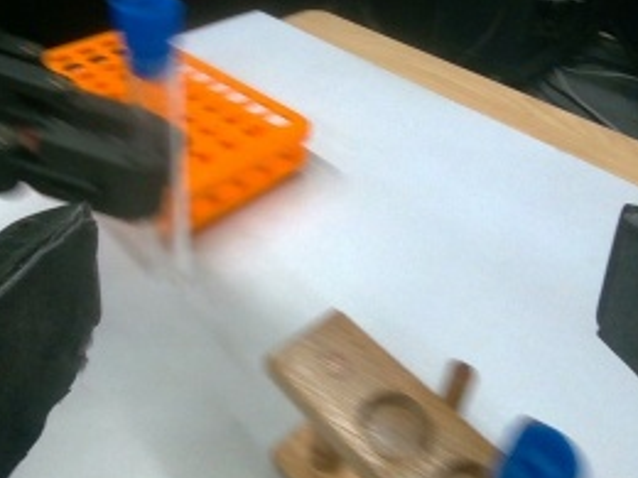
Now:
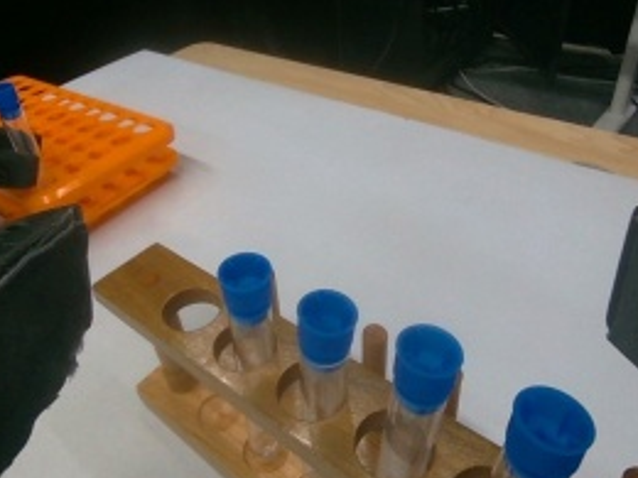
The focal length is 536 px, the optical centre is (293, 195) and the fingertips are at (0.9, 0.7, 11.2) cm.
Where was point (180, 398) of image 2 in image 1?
[321, 476]
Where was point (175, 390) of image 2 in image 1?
[317, 468]
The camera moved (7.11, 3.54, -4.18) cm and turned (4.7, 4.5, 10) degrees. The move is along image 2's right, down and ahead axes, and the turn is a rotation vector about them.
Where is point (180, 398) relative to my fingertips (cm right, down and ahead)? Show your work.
Same point in image 1: (321, 476)
Lens distortion: small
Without the rotation = (321, 476) rotated by (-4.7, -4.5, -10) degrees = (334, 527)
Parallax in x = 334 - 180 = 154 px
Pixels from centre = 334 - 293 = 41 px
Depth = (focal length * move right - pixels from centre * move ahead) / parallax = (536 * 7.11 - 41 * (-4.18)) / 154 = (3810.96 - (-171.38)) / 154 = 3982.34 / 154 = 25.9 cm
Right of the camera = (x - centre x) * depth / focal length = (180 - 293) * 25.9 / 536 = -5.5 cm
Down from the camera = (y - centre y) * depth / focal length = (398 - 195) * 25.9 / 536 = 9.8 cm
Offset = (right, down, depth) - fingertips = (-5.5, 9.8, 25.9) - (0.9, 0.7, 11.2) = (-6.4, 9.1, 14.7) cm
Would closing now pinch that exact spot? no
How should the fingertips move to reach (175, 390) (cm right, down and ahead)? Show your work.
Same point in image 1: (317, 468)
Lens distortion: small
Without the rotation = (317, 468) rotated by (-4.7, -4.5, -10) degrees = (328, 519)
Parallax in x = 328 - 175 = 153 px
Pixels from centre = 328 - 293 = 35 px
Depth = (focal length * move right - pixels from centre * move ahead) / parallax = (536 * 7.11 - 35 * (-4.18)) / 153 = (3810.96 - (-146.3)) / 153 = 3957.26 / 153 = 25.9 cm
Right of the camera = (x - centre x) * depth / focal length = (175 - 293) * 25.9 / 536 = -5.7 cm
Down from the camera = (y - centre y) * depth / focal length = (390 - 195) * 25.9 / 536 = 9.4 cm
Offset = (right, down, depth) - fingertips = (-5.7, 9.4, 25.9) - (0.9, 0.7, 11.2) = (-6.6, 8.7, 14.7) cm
Would closing now pinch that exact spot? no
